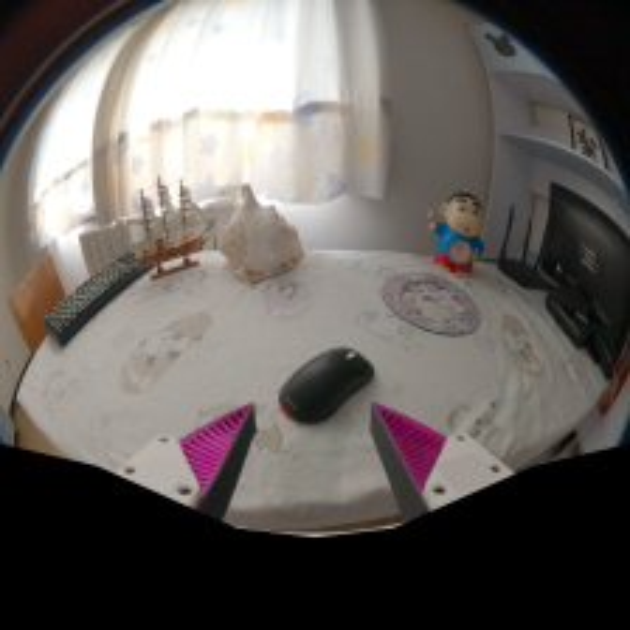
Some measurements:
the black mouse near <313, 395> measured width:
6 cm
